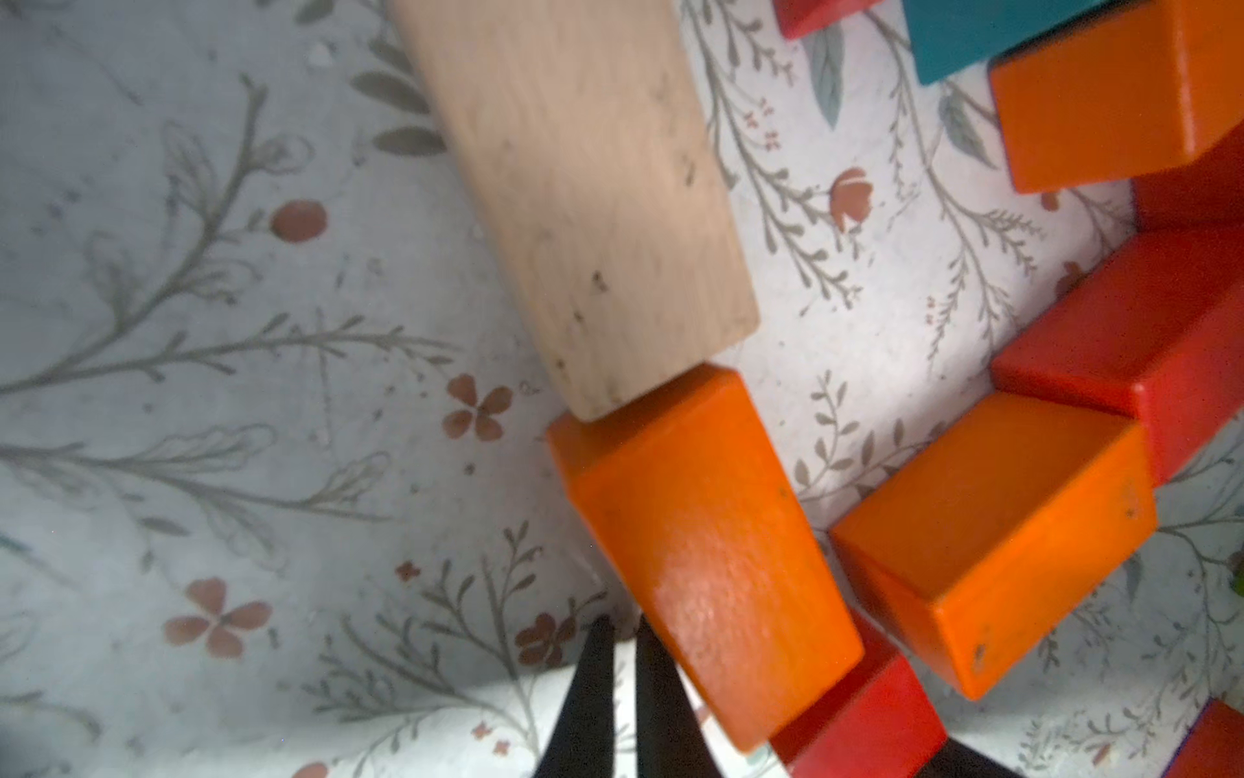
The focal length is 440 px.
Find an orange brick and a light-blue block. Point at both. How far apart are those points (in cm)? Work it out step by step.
Orange brick: at (680, 493), depth ≈ 6.2 cm
Light-blue block: at (961, 30), depth ≈ 8.3 cm
Gap in the image plane ≈ 9.6 cm
Depth gap = 8.3 − 6.2 = 2.1 cm
Total distance = √(gap in the image plane² + depth gap²) = √(9.6² + 2.1²) = 9.8 cm
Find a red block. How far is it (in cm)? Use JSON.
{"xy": [1134, 349], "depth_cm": 9.4}
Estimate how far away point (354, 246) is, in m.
0.070
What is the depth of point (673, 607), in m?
0.065
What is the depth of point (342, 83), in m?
0.066
